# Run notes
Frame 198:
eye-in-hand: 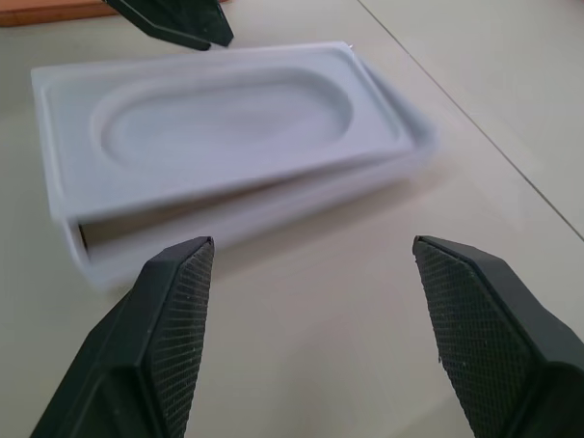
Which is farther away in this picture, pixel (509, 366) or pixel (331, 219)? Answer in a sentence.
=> Of pixel (509, 366) and pixel (331, 219), the more distant from the viewpoint is pixel (331, 219).
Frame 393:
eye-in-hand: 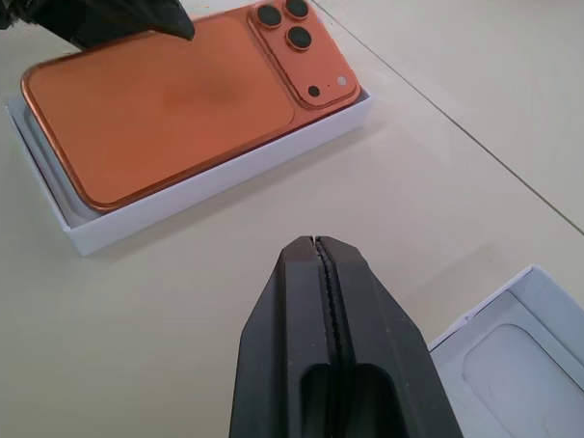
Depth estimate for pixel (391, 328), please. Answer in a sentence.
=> Pixel (391, 328) appears at a camera distance of 6.5 cm.
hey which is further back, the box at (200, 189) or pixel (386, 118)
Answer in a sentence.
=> Of the box at (200, 189) and pixel (386, 118), the more remote from the camera is pixel (386, 118).
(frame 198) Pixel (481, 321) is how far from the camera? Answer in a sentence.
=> Measured from the camera, pixel (481, 321) is 6.9 cm away.
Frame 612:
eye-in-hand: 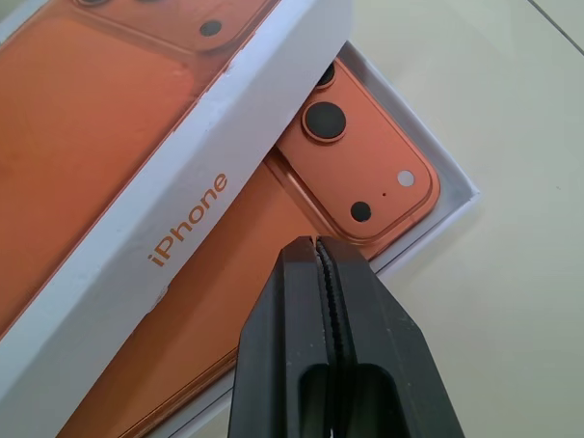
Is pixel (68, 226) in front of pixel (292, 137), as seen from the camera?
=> yes
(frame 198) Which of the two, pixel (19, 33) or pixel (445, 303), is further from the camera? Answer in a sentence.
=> Of pixel (19, 33) and pixel (445, 303), the camera is farther from pixel (19, 33).
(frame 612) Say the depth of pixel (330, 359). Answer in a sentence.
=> Pixel (330, 359) sits 6.0 cm from the camera.
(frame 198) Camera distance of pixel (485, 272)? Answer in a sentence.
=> The camera is separated from pixel (485, 272) by 7.2 cm.
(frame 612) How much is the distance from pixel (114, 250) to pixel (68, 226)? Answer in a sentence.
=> Between pixel (114, 250) and pixel (68, 226), the distance is 1.6 cm.
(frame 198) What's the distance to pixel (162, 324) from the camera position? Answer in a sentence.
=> The distance from the camera to pixel (162, 324) is 6.2 cm.
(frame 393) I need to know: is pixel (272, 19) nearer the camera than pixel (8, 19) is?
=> no
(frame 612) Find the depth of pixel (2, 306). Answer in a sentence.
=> From the lens, pixel (2, 306) is about 7.9 cm away.
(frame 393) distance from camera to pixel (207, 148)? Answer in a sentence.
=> The range from the camera to pixel (207, 148) is 18.5 cm.
